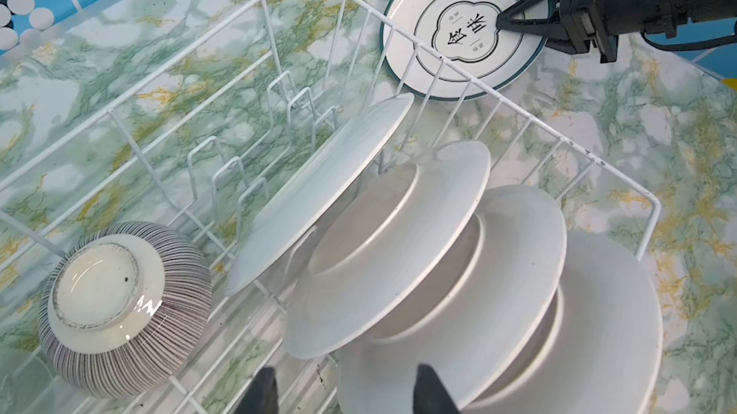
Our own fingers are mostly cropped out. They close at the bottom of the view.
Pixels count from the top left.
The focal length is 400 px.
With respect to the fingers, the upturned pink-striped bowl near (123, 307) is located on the left.
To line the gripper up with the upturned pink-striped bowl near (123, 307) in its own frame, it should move 13.2 cm left and 9.9 cm down.
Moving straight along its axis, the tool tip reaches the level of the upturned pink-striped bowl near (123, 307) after 11.9 cm.
